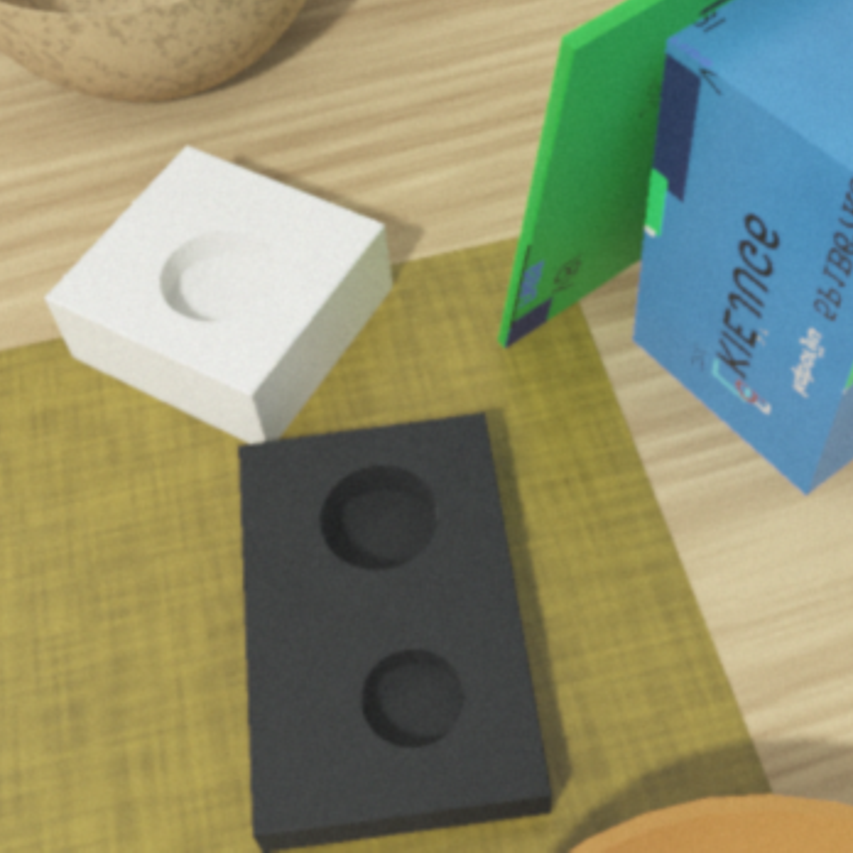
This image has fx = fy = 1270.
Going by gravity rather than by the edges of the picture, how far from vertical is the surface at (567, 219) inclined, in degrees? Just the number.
11
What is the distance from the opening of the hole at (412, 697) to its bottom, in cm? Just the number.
0.8
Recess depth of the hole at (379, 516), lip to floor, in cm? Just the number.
1.2
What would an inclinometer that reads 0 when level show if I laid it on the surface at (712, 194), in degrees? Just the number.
90
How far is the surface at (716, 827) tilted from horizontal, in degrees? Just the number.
62
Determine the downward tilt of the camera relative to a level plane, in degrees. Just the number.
57
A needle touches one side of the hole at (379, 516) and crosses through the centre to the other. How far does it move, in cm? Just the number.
2.9
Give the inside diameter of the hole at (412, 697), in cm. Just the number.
2.3
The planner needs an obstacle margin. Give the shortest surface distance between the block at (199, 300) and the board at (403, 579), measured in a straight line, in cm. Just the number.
0.5
